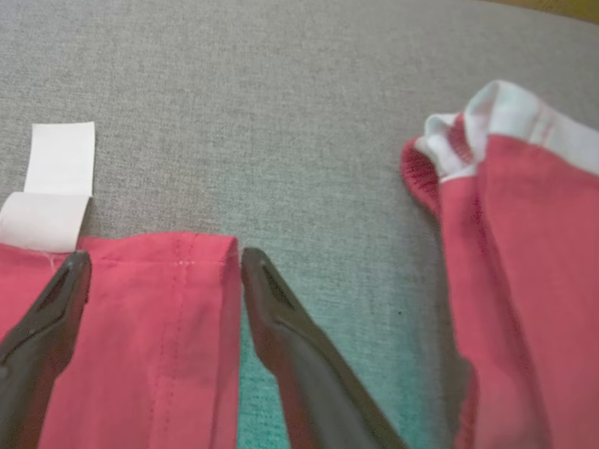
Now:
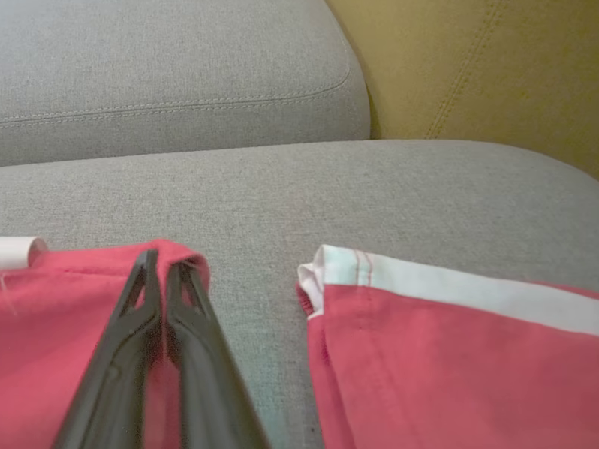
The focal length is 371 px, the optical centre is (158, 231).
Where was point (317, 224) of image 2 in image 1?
[424, 82]
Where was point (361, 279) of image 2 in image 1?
[535, 135]
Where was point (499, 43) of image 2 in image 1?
out of view
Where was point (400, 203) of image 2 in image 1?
[521, 74]
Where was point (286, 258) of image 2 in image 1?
[384, 117]
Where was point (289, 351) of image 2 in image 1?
[379, 224]
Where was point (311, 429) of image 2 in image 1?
[397, 313]
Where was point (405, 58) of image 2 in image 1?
out of view
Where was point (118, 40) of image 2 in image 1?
out of view
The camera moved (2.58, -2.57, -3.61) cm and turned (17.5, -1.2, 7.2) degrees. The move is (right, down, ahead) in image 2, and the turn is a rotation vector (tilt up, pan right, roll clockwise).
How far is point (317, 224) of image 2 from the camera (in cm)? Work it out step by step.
Same point in image 1: (424, 82)
Lens distortion: small
Without the rotation = (424, 82) rotated by (-17.5, 1.2, -7.2) degrees = (401, 172)
Disparity in x = 401 - 317 = 84 px
Pixels from centre = 401 - 158 = 243 px
Depth = (focal length · move right - pixels from centre · move ahead) / disparity = (371 · 2.58 - 243 · (-3.61)) / 84 = (957.18 - (-877.23)) / 84 = 1834.41 / 84 = 21.8 cm
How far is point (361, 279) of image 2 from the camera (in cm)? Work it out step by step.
Same point in image 1: (535, 135)
Lens distortion: too large to triangulate
Estimated depth ≈ 13.1 cm
